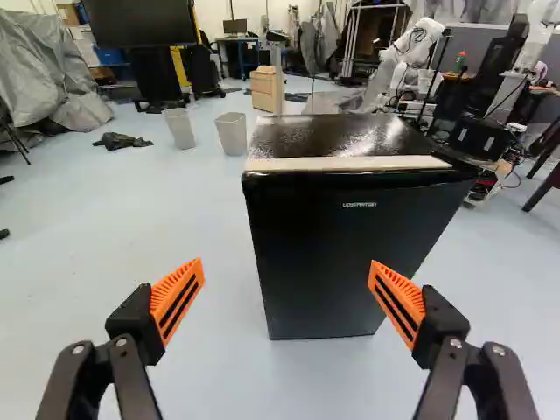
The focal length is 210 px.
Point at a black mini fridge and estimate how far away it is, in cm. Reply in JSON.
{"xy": [345, 192], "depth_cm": 41.6}
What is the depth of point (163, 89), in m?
3.69
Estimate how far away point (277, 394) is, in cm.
75.8
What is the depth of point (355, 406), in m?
0.73
